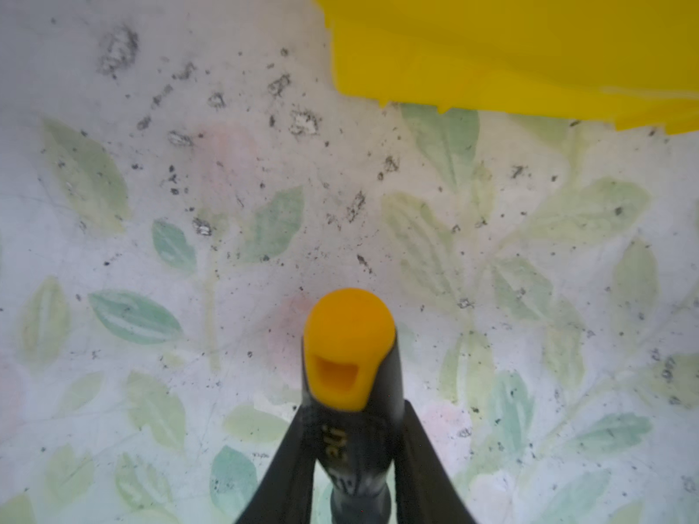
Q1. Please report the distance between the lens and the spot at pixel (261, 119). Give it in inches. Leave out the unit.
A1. 4.5

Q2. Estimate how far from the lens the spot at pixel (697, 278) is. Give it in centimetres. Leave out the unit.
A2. 13.9

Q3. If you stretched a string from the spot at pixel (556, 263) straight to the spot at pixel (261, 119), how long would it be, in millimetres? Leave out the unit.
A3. 141

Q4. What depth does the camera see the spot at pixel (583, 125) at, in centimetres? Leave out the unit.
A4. 12.3

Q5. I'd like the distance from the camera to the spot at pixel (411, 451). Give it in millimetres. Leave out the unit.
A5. 66

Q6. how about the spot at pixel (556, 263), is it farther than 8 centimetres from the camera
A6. yes

